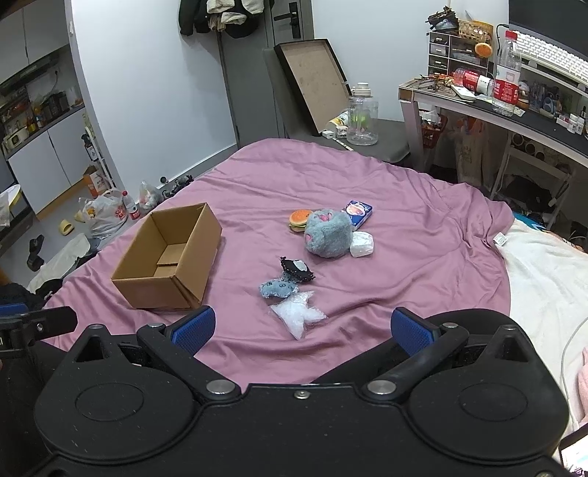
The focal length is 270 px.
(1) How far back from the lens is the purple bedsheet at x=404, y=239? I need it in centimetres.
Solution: The camera is 48.8 centimetres from the purple bedsheet at x=404, y=239.
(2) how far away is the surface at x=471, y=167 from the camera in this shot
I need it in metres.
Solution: About 0.792 metres.
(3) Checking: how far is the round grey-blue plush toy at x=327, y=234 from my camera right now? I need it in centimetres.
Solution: It's roughly 43.6 centimetres from the lens.
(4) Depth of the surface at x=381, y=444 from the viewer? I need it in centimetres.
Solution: Close to 3.9 centimetres.
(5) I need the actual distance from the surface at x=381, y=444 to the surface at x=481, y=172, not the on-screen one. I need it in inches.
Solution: About 39.4 inches, straight-line.
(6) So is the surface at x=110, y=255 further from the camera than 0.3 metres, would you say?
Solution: Yes.
